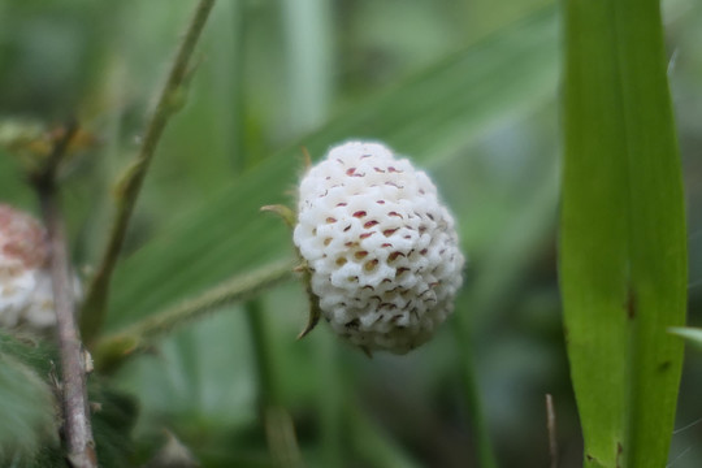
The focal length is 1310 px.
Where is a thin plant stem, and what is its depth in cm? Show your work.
Pixel: (186, 315)
Edges: (95, 359), (293, 263)
Size in the image = sqrt((293 - 95)^2 + (359 - 263)^2) = 220 px
Physical size: about 1.6 cm
Depth = focal length * physical size / size in the image = 1310 * 1.6 / 220 = 9.5 cm
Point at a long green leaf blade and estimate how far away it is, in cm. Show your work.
Pixel: (385, 117)
Edges: (112, 300), (553, 39)
Size in the image = sqrt((553 - 112)^2 + (300 - 39)^2) = 512 px
Physical size: about 4.6 cm
Depth = focal length * physical size / size in the image = 1310 * 4.6 / 512 = 11.8 cm
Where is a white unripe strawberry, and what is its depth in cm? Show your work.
Pixel: (377, 248)
Edges: (343, 144), (411, 347)
Size in the image = sqrt((411 - 343)^2 + (347 - 144)^2) = 214 px
Physical size: about 1.4 cm
Depth = focal length * physical size / size in the image = 1310 * 1.4 / 214 = 8.6 cm
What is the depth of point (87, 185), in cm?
13.9
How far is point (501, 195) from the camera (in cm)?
15.2
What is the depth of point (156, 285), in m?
0.112
